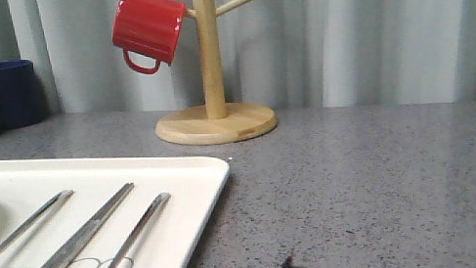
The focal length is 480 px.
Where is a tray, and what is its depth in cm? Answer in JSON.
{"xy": [24, 183], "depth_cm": 45.4}
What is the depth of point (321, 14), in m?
0.620
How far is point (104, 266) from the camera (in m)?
0.319
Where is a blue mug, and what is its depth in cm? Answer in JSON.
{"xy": [5, 98], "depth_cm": 62.3}
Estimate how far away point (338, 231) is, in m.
0.345
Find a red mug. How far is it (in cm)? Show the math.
Pixel: (148, 20)
Edges: (113, 24), (177, 41)
Apparent size = √((177 − 113)² + (41 − 24)²) = 66 px
Physical size ≈ 6.8 cm
Distance = focal length × physical size / apparent size = 480 × 6.8 / 66 = 49.5 cm
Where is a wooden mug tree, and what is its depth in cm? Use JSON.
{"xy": [217, 121], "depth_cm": 57.9}
